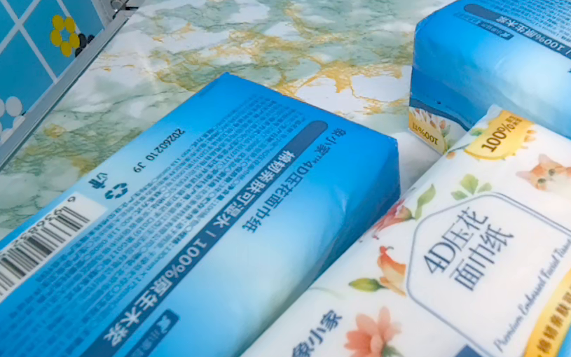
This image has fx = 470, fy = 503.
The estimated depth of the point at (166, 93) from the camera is 0.328 m.
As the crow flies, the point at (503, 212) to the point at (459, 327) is 0.039 m.
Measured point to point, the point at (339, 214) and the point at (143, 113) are 0.199 m apart.
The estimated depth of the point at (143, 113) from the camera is 0.315 m.
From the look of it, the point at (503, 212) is 0.131 m from the camera.
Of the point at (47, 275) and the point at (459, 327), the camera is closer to the point at (459, 327).
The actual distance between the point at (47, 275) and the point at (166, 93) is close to 0.196 m.
